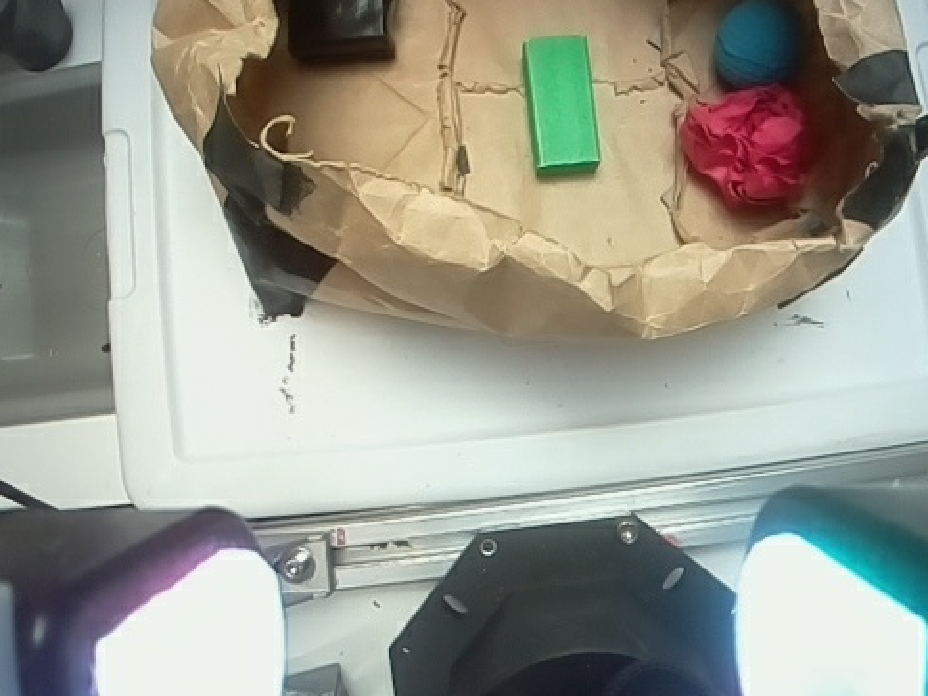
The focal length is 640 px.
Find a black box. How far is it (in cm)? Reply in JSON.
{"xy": [342, 6], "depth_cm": 28.7}
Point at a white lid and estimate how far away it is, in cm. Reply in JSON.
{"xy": [539, 413], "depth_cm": 28.4}
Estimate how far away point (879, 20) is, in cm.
18.6
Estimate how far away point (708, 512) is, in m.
0.28
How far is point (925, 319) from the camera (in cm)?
27.8
